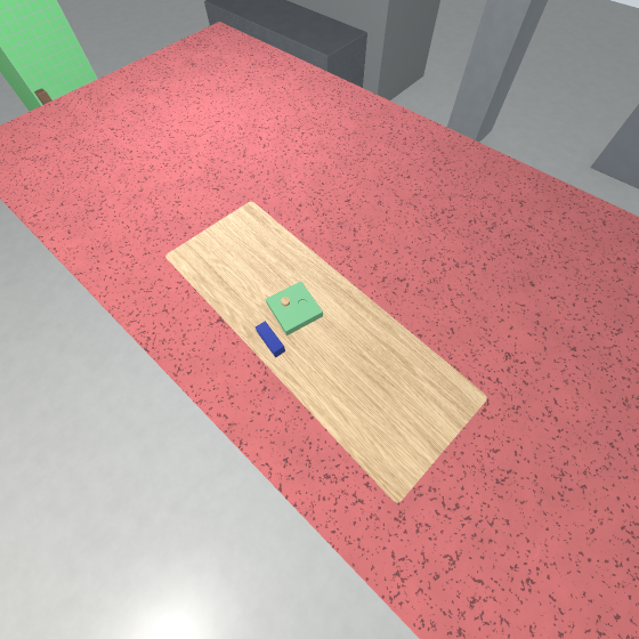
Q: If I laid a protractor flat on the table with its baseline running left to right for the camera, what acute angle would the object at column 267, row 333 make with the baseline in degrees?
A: about 54 degrees
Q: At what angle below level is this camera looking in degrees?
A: about 61 degrees
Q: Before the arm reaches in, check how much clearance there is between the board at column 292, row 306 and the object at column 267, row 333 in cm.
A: about 1.8 centimetres
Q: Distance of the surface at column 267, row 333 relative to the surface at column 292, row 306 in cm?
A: about 7.1 centimetres
